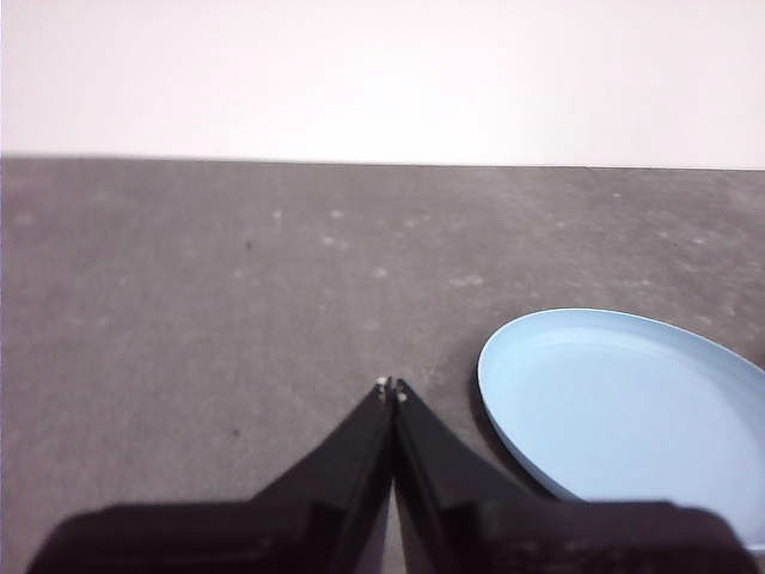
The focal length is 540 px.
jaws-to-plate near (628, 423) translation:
14.5 centimetres to the right, 12.4 centimetres down, 17.0 centimetres forward.
